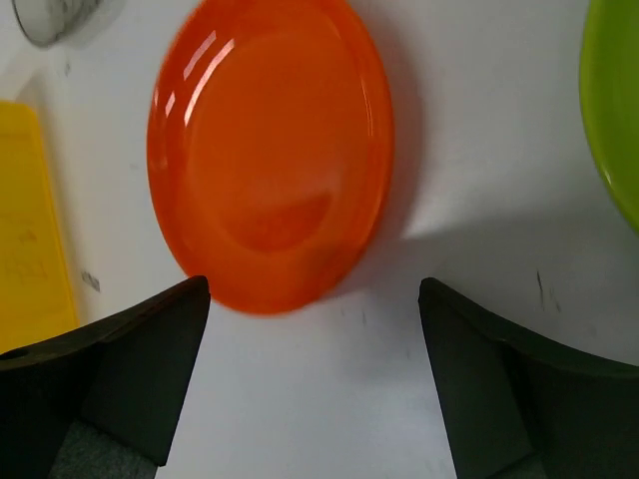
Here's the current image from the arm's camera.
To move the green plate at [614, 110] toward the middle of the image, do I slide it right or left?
left

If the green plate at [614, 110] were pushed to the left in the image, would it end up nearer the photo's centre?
yes

